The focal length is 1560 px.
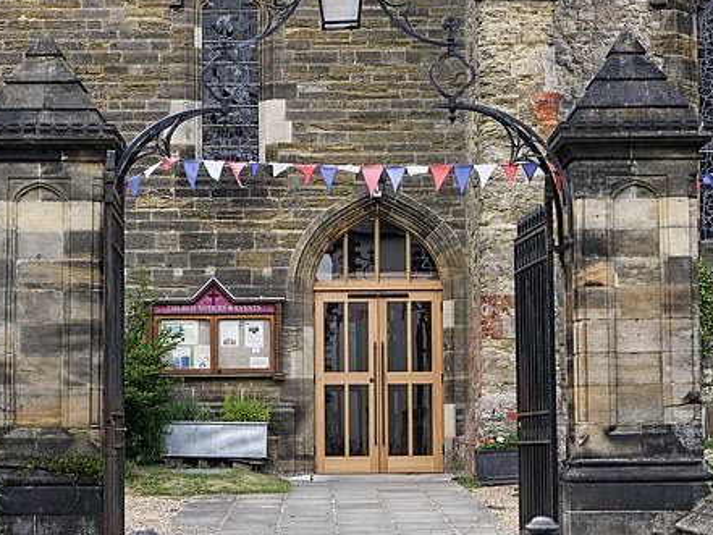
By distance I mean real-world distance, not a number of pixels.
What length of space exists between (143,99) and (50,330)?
8626 millimetres

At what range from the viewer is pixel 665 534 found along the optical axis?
33.6 feet

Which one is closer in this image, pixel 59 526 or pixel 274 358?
pixel 59 526

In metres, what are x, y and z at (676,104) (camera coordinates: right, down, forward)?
(2.16, -1.10, 10.59)

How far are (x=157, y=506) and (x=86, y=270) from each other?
4476 mm

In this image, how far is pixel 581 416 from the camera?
34.2 ft

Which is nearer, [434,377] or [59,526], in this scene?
[59,526]

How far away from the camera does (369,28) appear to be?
733 inches

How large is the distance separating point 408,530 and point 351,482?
5.07 meters

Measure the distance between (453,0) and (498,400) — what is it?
4.94m

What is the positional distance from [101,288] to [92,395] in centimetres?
71

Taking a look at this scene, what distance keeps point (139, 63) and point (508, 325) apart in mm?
5457

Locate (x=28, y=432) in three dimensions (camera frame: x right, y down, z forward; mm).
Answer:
(-2160, 1085, 10186)

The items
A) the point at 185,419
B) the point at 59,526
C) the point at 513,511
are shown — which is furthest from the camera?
the point at 185,419

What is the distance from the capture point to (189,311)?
59.6 feet

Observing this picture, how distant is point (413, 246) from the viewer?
18783 mm

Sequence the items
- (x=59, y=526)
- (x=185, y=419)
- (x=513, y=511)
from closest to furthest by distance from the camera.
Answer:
(x=59, y=526) → (x=513, y=511) → (x=185, y=419)

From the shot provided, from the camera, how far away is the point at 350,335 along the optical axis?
1872cm

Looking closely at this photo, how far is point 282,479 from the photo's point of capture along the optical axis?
1747 centimetres

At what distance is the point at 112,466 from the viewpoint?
1046 cm

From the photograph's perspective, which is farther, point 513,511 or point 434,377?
point 434,377

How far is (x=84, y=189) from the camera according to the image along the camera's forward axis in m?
10.3

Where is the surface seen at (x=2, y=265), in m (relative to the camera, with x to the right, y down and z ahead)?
(-2.34, -0.01, 10.24)
